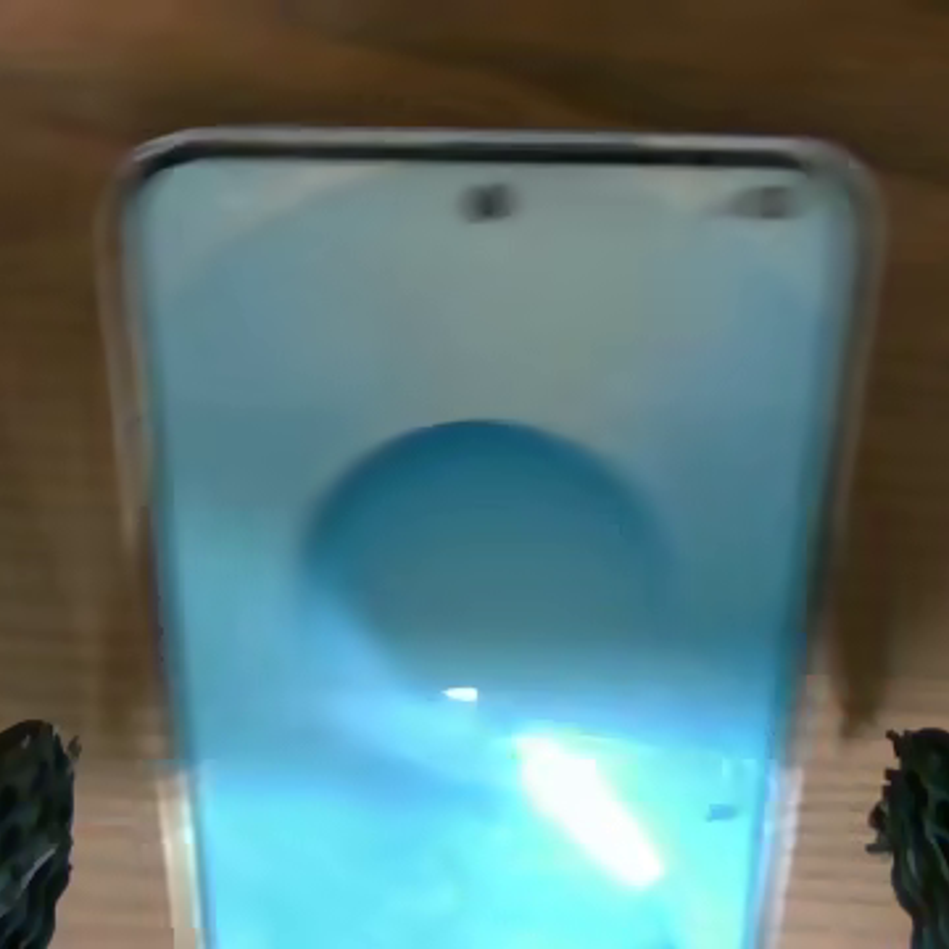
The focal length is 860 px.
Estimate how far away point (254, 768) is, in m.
0.095
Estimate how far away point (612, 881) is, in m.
0.099
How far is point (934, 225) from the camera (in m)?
0.087
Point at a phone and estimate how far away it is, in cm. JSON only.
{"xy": [488, 344], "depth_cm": 8.1}
